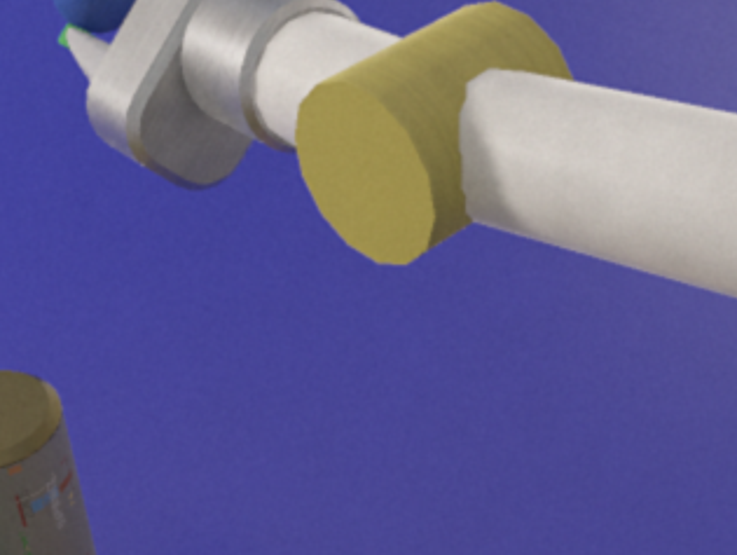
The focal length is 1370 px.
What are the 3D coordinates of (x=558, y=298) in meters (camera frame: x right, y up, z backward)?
(0.103, -0.012, -0.754)

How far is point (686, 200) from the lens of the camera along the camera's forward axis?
0.350 metres

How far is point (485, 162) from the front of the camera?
387mm

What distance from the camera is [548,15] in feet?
3.295

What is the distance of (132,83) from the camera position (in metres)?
0.499

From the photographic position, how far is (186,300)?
0.759 m

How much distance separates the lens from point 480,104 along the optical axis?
0.393m

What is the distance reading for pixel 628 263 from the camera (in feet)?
1.239

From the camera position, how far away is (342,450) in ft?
2.183

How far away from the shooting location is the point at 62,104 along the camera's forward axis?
0.928m
